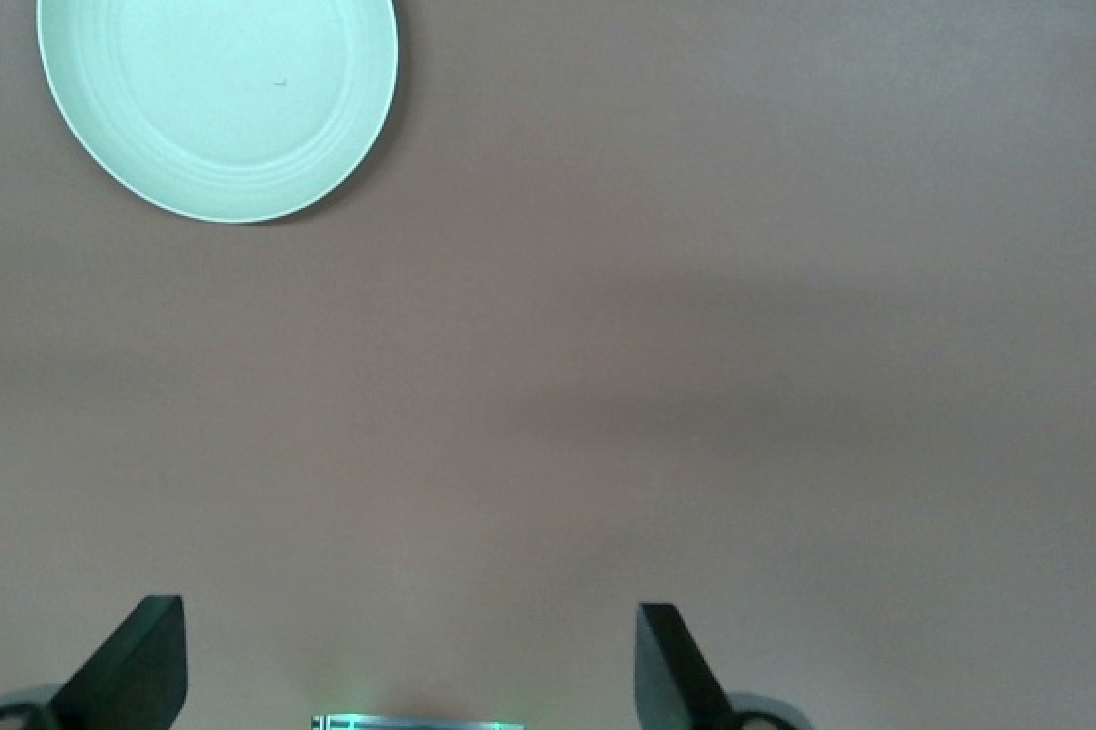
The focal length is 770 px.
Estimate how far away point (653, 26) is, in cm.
51.1
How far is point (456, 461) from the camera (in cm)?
61.2
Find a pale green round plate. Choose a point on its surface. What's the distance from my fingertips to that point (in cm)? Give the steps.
Where the fingertips would meet: pixel (417, 616), depth: about 16.4 cm
Pale green round plate: pixel (218, 26), depth: about 50.0 cm
Forward = object depth - fingertip depth = 50.0 - 16.4 = 33.6 cm
Right of the fingertips: about -15.3 cm
Down from the fingertips: about -26.4 cm
Straight-line distance = sqrt(forward^2 + right^2 + down^2) = sqrt(33.6^2 + (-15.3)^2 + (-26.4)^2) = 45.4 cm
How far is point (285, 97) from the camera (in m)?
0.52
